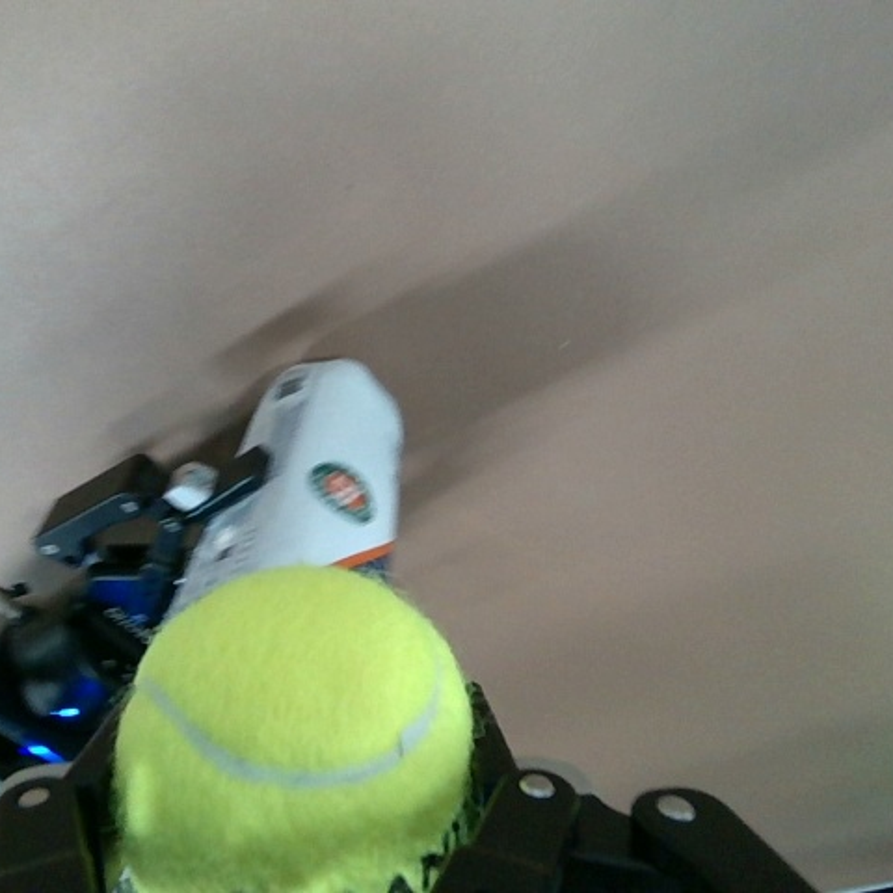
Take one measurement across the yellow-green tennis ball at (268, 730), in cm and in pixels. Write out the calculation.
Physical size ≈ 5.4 cm
Edge pixels: (119, 730), (471, 730)
Apparent size = 471 - 119 = 352 px
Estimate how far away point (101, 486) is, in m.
0.309
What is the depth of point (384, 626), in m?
0.111
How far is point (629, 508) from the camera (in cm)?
41.6
